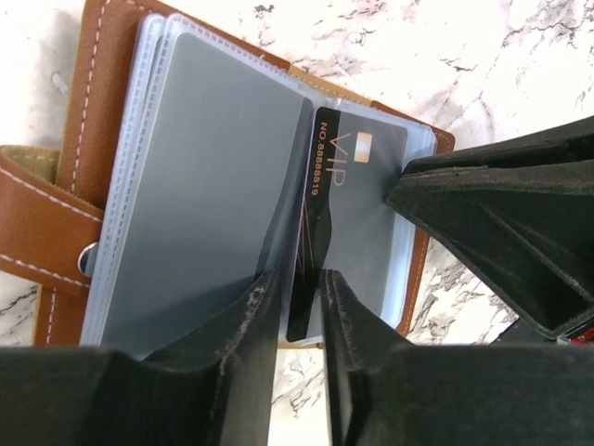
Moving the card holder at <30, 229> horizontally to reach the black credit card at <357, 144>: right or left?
Right

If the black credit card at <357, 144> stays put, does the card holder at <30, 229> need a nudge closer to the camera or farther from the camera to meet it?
Farther

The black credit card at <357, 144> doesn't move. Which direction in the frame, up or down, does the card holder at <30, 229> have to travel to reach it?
Up

